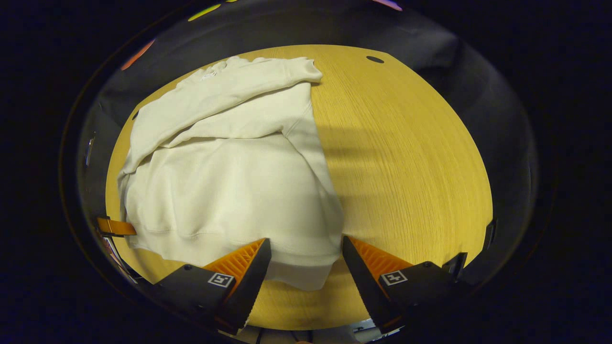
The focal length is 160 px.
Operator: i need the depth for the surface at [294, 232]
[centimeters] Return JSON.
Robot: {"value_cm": 12.5}
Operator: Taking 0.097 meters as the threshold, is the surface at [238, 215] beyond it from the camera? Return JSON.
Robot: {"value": true}
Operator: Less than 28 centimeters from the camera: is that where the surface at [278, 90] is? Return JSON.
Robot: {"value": true}
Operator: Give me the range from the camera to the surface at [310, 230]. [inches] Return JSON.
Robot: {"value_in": 5.0}
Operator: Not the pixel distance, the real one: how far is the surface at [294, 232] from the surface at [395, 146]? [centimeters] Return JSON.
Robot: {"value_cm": 17.0}
